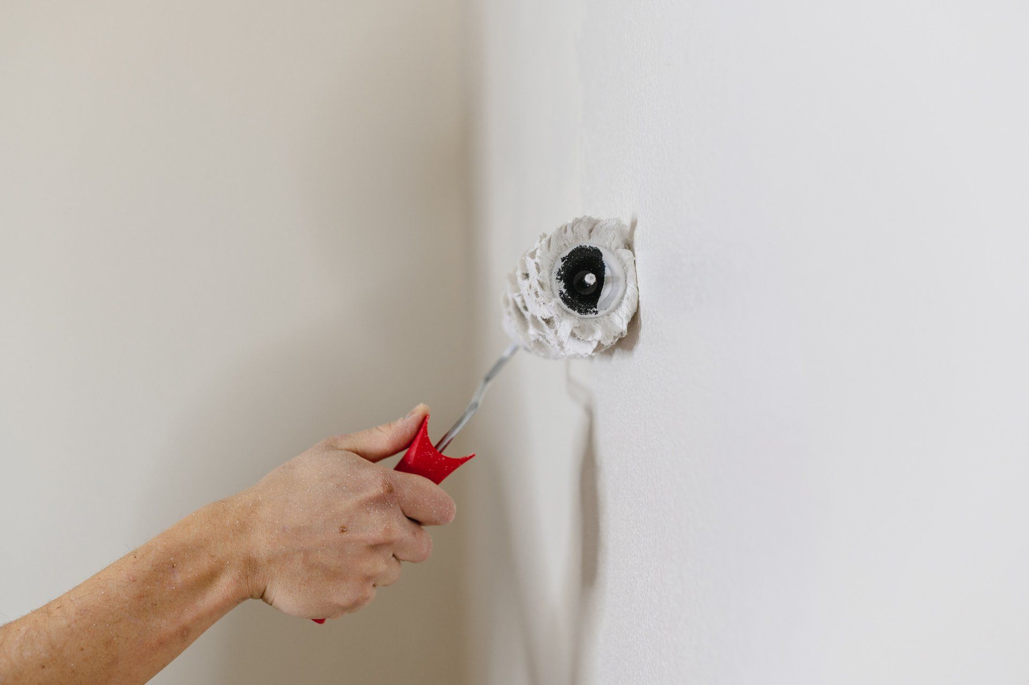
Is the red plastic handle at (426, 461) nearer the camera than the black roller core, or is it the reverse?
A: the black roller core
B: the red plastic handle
A

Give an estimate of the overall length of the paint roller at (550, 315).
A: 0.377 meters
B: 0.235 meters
B

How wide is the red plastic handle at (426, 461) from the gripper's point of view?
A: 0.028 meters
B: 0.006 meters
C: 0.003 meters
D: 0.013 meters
A

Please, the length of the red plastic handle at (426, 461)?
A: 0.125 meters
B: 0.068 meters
A

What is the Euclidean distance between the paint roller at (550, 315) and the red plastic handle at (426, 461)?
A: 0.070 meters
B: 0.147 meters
B

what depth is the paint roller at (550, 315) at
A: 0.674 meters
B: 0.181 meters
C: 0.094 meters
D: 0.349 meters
D

